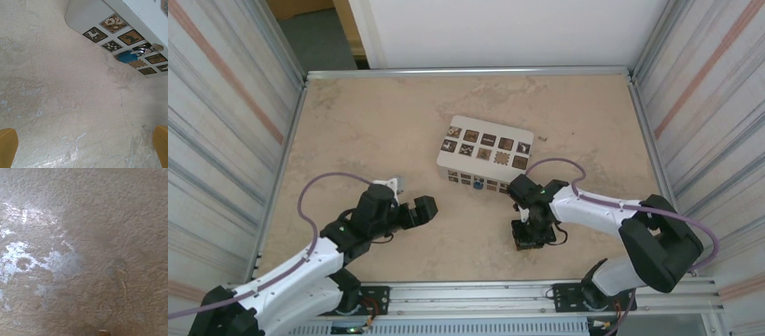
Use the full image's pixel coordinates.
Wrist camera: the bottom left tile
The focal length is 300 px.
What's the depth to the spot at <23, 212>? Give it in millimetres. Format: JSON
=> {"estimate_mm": 67}
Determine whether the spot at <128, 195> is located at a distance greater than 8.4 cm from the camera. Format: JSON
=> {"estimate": false}
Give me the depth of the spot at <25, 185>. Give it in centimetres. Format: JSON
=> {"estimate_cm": 6.4}
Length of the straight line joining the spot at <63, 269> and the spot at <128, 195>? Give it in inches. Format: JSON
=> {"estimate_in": 0.9}
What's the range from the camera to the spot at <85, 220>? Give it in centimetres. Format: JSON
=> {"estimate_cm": 6.5}
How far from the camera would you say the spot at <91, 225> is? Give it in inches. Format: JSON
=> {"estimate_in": 2.6}
